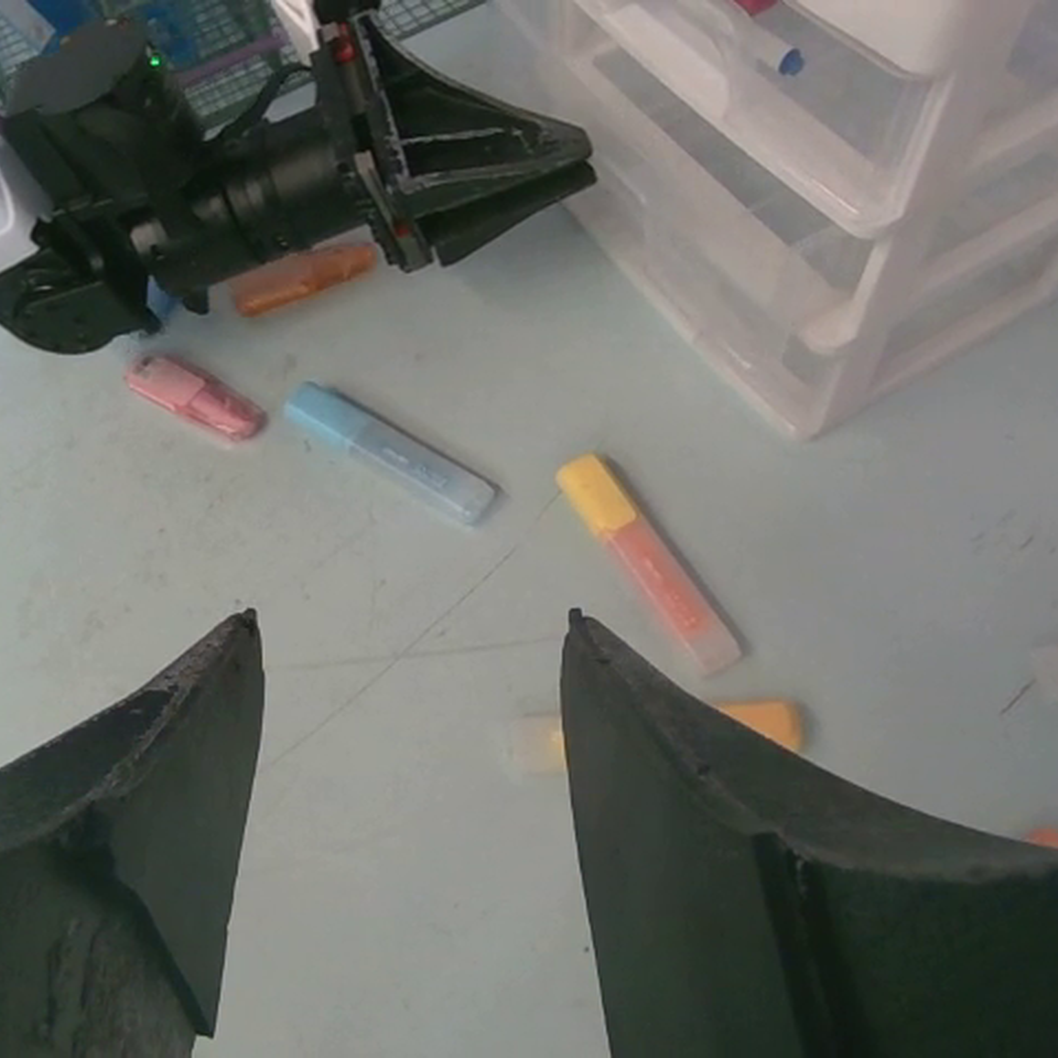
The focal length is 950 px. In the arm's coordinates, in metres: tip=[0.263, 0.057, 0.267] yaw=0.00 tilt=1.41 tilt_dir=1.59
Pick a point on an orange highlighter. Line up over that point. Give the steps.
Orange highlighter: at (622, 530)
Spot straight below the gripper: (505, 895)
Gap right in the picture ≈ 0.060 m
Gap up in the picture ≈ 0.150 m
Picture right, in the arm's axes = (cos(yaw), sin(yaw)) = (cos(0.00), sin(0.00)) = (1.000, 0.000)
Picture up, in the arm's axes = (-sin(yaw), cos(yaw)) = (0.000, 1.000)
Move = gap right × picture right + gap up × picture up = 0.060 × (1.000, 0.000) + 0.150 × (0.000, 1.000) = (0.060, 0.150) m
Goal = tip + move = (0.263, 0.057) + (0.060, 0.150) = (0.323, 0.207) m
Distance to move = √(0.060² + 0.150²) = 0.162 m
Lined up to begin with (within 0.02 m)? 0.162 ≥ 0.02, so no
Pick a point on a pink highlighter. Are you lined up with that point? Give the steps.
Pink highlighter: at (181, 386)
Spot straight below the gripper: (505, 895)
Gap right in the picture ≈ -0.158 m
Gap up in the picture ≈ 0.256 m
Picture right, in the arm's axes = (cos(yaw), sin(yaw)) = (cos(0.00), sin(0.00)) = (1.000, 0.000)
Picture up, in the arm's axes = (-sin(yaw), cos(yaw)) = (0.000, 1.000)
Move = gap right × picture right + gap up × picture up = -0.158 × (1.000, 0.000) + 0.256 × (0.000, 1.000) = (-0.158, 0.256) m
Goal = tip + move = (0.263, 0.057) + (-0.158, 0.256) = (0.105, 0.313) m
Distance to move = √((-0.158)² + 0.256²) = 0.301 m
Lined up (within 0.02 m)? 0.301 ≥ 0.02, so no
